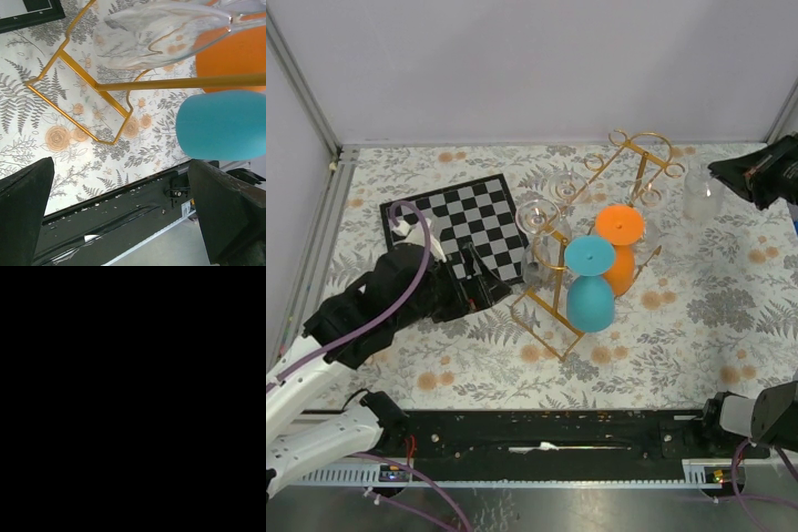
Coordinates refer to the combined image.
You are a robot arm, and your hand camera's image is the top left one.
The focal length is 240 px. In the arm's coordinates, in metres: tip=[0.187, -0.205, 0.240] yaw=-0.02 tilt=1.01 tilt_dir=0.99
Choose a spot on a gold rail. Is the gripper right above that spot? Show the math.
Gold rail: at (232, 80)
Where the gripper would land: (15, 139)
Offset right in the picture ~ 0.108 m
Offset up in the picture ~ 0.062 m
Picture right, in the arm's axes = (cos(yaw), sin(yaw)) = (cos(-0.02), sin(-0.02)) = (1.000, -0.020)
Picture up, in the arm's axes = (-sin(yaw), cos(yaw)) = (0.020, 1.000)
Move = offset right * picture right + offset up * picture up = 0.108 * (1.000, -0.020) + 0.062 * (0.020, 1.000) = (0.109, 0.060) m
New position = tip + move = (0.187, -0.205) + (0.109, 0.060) = (0.296, -0.145) m
Length of the move = sqrt(0.109**2 + 0.060**2) = 0.124 m
Lined up (within 0.02 m)? 0.124 >= 0.02, so no
